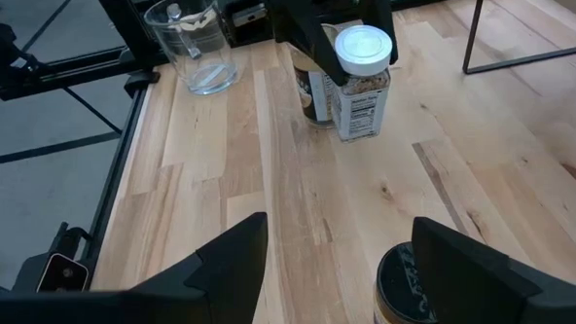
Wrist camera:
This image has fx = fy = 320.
> If this photo were mirrored left to right, would the black lid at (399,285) end up on the left half?
yes
> Assuming the black lid and the white-lidded jar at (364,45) were identical in real size, which would cover fewer pixels, the black lid or the white-lidded jar?
the white-lidded jar
> If I tell someone to run a cable straight from the camera to one object, which needs more cable, the white-lidded jar or the black lid?
the white-lidded jar
> Measuring x from the photo's centre, increasing to the left, is the black lid's horizontal error positive or negative?
negative
